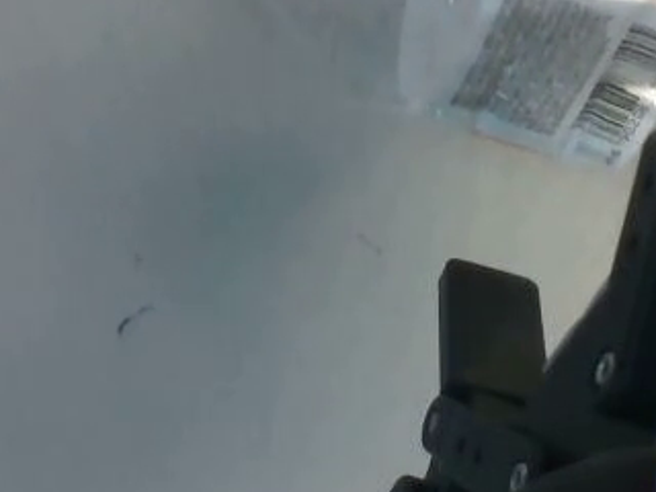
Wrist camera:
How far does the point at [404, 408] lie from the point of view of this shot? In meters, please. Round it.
0.41
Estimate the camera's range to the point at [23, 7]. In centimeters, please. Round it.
31
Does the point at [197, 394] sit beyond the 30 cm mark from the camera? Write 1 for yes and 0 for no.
1
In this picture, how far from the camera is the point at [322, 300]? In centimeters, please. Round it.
38
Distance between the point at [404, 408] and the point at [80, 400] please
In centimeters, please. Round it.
10
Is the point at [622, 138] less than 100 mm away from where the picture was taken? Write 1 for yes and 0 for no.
0
